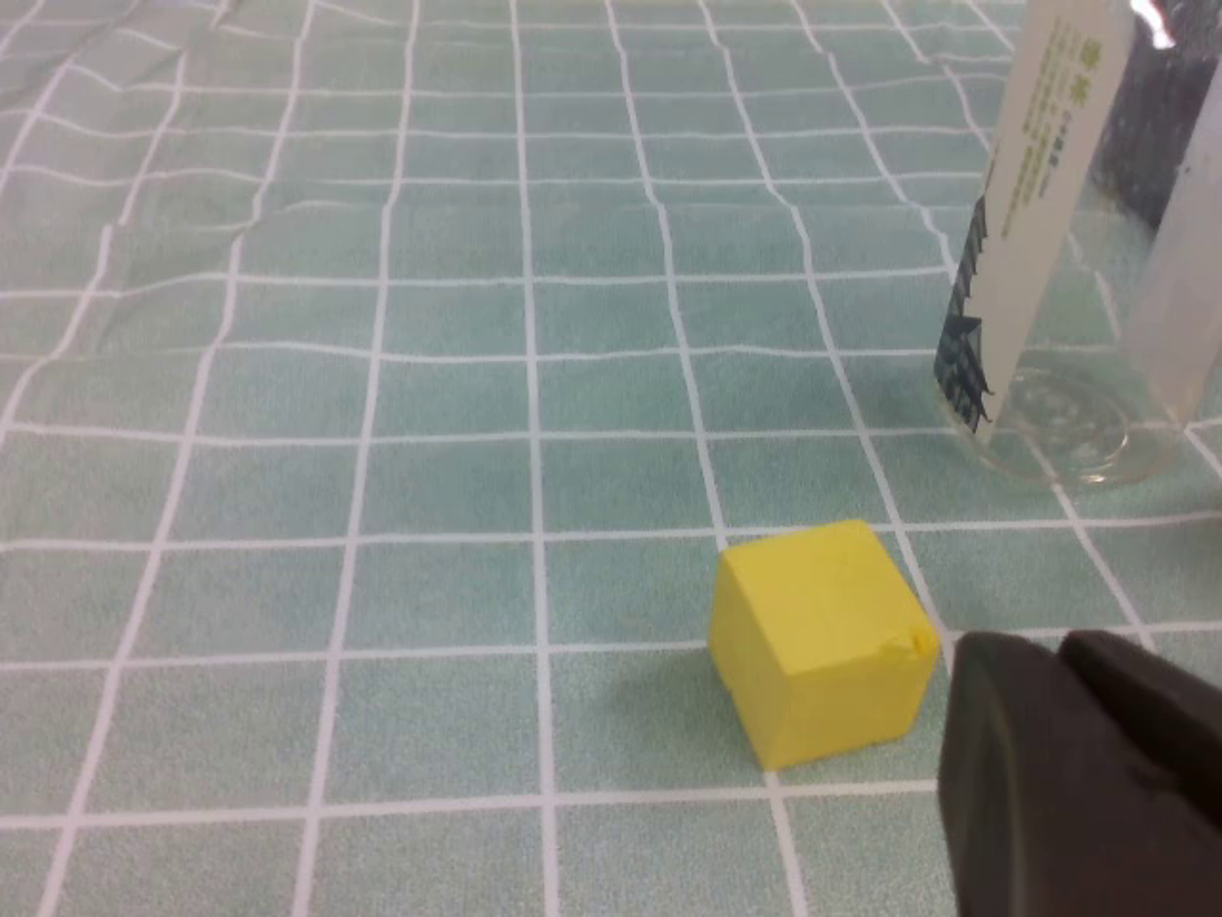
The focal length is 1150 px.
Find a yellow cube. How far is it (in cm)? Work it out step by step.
Pixel: (820, 640)
Opposite edges: (796, 532), (851, 750)
Apparent span = sqrt((851 - 796)**2 + (750 - 532)**2) = 225 px
True span ~ 4.8 cm
Depth = focal length * true span / apparent span = 1150 * 4.8 / 225 = 24.5 cm
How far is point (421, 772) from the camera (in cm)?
24.5
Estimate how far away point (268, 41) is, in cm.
52.4
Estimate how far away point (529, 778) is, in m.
0.244
